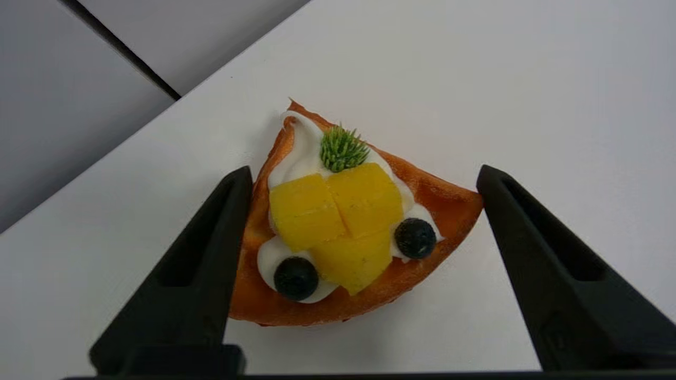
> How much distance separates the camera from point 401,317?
152 mm
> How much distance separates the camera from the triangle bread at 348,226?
99 mm
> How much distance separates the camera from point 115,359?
59 mm
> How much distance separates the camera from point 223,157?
162 mm
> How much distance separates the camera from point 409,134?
165 mm
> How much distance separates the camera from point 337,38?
173 mm
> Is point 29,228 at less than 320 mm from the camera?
yes
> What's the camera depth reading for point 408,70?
170 mm
